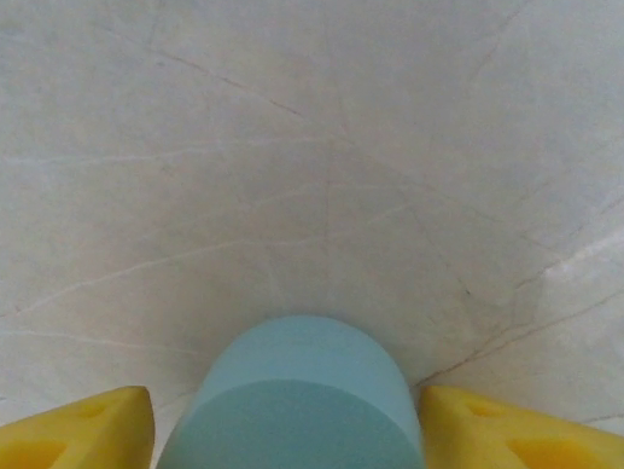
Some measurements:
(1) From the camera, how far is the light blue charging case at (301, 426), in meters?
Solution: 0.068 m.
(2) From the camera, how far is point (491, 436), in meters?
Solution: 0.069 m.
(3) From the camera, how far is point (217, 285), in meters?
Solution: 0.090 m.
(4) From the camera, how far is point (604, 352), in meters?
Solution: 0.088 m.
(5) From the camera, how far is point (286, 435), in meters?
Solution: 0.068 m.
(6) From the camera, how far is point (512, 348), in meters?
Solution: 0.089 m.
